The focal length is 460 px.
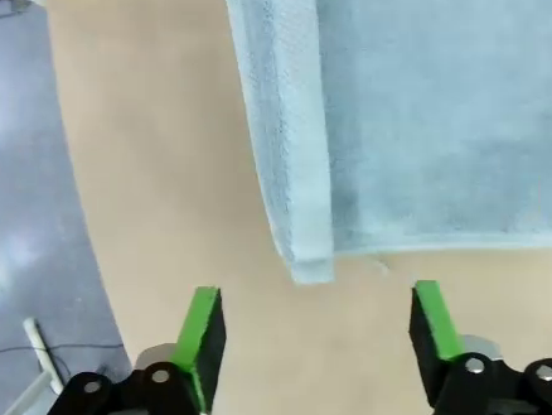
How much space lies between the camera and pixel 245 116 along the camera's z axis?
0.225 meters

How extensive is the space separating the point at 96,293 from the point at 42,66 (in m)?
0.777

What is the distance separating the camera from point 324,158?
211 millimetres

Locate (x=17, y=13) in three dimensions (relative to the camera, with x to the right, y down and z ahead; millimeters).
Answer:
(-837, -595, 1199)

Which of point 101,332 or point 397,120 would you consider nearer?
point 397,120

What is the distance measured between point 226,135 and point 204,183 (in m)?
0.030

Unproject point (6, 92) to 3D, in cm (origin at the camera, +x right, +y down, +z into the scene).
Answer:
(-90.2, -36.3, 130.6)

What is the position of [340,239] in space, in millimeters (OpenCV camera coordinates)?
(34, 17, 236)

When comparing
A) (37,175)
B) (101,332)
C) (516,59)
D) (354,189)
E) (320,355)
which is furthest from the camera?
(101,332)

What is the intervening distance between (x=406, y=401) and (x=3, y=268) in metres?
1.768

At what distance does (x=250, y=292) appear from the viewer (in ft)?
0.861

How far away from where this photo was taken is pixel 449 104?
20.0cm

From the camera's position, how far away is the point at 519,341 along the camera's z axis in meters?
0.237

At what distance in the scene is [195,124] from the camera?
0.762 feet

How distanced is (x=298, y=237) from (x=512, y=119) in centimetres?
12.0

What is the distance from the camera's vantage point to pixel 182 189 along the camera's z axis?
9.78 inches

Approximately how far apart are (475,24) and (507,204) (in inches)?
3.59

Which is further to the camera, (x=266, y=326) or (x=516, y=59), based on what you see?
(x=266, y=326)

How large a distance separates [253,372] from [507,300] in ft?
0.536

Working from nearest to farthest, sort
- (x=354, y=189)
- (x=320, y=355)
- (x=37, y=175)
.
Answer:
(x=354, y=189) → (x=320, y=355) → (x=37, y=175)

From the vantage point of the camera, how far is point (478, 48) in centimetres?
18.7

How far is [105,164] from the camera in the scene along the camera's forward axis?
255 mm
